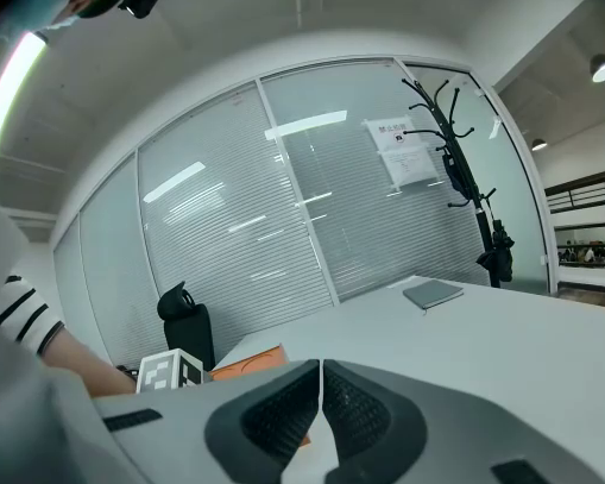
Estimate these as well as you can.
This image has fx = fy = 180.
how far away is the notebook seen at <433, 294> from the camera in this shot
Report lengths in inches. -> roughly 19.8 in
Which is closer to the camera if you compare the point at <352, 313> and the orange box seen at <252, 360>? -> the orange box seen at <252, 360>
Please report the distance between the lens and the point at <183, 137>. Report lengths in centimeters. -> roughly 115.5 cm
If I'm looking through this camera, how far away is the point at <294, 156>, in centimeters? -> roughly 104.1 cm
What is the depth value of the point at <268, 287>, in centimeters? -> roughly 96.5 cm
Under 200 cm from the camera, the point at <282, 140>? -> yes
